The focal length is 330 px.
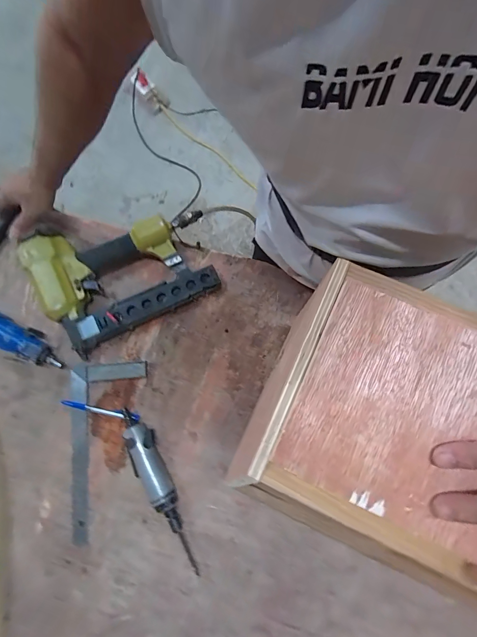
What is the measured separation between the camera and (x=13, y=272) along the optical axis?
64.0 cm

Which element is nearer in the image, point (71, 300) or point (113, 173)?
point (71, 300)

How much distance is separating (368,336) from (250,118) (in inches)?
7.57

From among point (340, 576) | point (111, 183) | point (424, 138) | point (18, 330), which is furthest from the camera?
point (111, 183)

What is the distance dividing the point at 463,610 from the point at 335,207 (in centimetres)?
64.8

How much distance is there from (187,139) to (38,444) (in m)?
1.416

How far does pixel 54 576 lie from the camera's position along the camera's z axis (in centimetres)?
51.9

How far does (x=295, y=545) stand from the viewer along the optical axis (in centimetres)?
52.1

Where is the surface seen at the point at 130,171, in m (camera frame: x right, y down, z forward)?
(-0.489, -0.664, 1.498)

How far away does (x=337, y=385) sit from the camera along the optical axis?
255 millimetres

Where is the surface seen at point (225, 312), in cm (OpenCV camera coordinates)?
(-2.4, -1.0, 60.6)

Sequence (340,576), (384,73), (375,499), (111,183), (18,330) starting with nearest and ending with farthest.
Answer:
(384,73) < (375,499) < (340,576) < (18,330) < (111,183)

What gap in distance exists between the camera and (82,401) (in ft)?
1.889

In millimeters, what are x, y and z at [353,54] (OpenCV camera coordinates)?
(63, -145, 184)

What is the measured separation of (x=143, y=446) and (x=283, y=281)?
0.376 metres

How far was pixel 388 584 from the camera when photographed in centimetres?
51.3

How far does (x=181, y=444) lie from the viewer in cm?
55.9

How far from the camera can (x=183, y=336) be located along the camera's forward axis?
0.600 meters

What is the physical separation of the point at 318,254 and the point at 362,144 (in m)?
0.175

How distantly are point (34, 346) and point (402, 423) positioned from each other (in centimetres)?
58.0

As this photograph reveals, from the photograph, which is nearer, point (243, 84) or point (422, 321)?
point (243, 84)

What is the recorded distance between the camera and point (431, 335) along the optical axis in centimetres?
25.8

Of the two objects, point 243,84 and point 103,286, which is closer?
point 243,84
